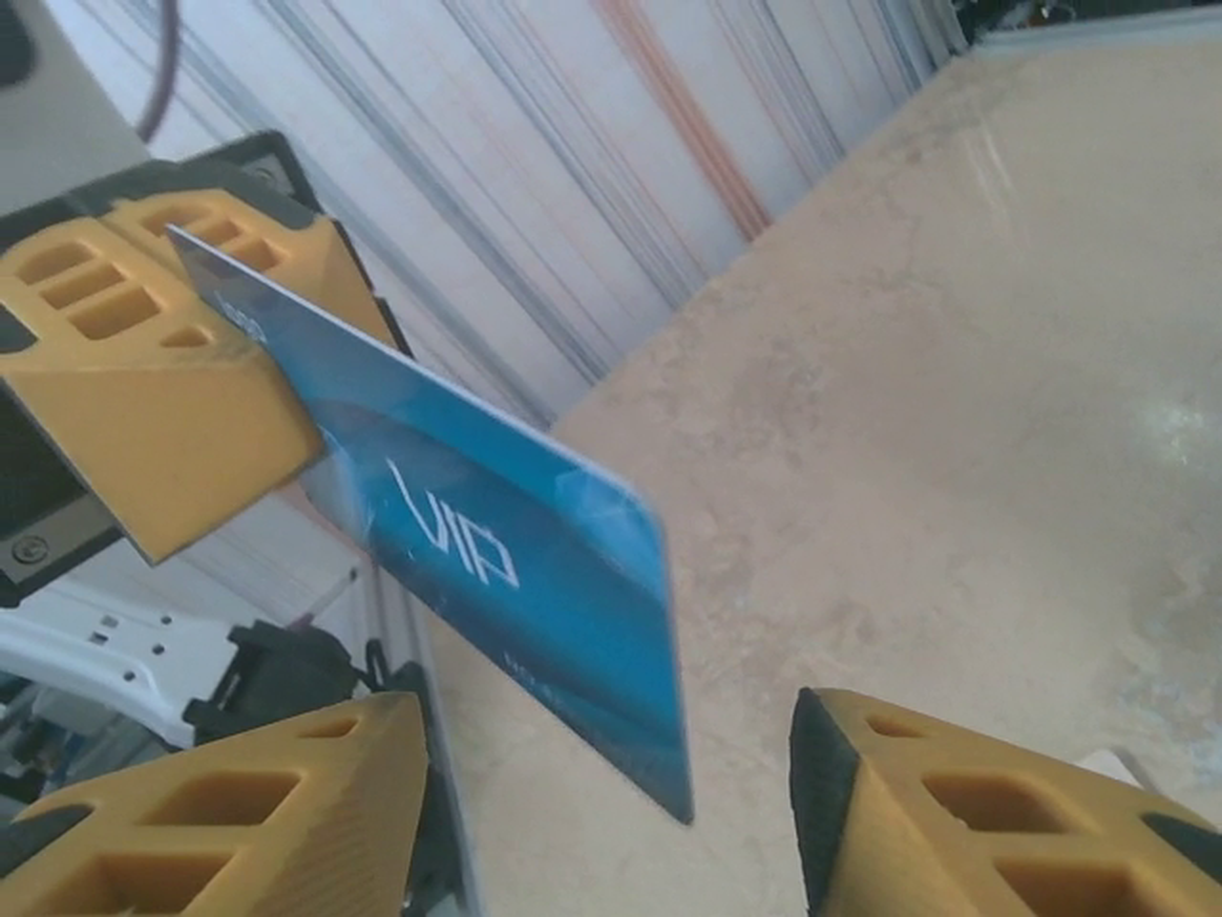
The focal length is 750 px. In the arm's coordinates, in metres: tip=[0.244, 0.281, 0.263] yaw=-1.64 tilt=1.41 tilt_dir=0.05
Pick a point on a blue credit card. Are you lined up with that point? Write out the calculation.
Blue credit card: pixel (480, 554)
Spot straight below the gripper: (612, 725)
Error right in the picture ≈ 0.006 m, ignoring height (the point only appears left of the landing spot because of the viewpoint)
Error up in the picture ≈ 0.001 m
Picture right, in the arm's axes = (cos(yaw), sin(yaw)) = (cos(-1.64), sin(-1.64)) = (-0.069, -0.998)
Picture up, in the arm's axes = (-sin(yaw), cos(yaw)) = (0.998, -0.069)
Move = error right × picture right + error up × picture up = 0.006 × (-0.069, -0.998) + 0.001 × (0.998, -0.069) = (0.001, -0.006) m
New position = tip + move = (0.244, 0.281) + (0.001, -0.006) = (0.245, 0.275) m
Length of the move = √(0.001² + (-0.006)²) = 0.006 m
Lined up (within 0.02 m)? 0.006 < 0.02, so yes
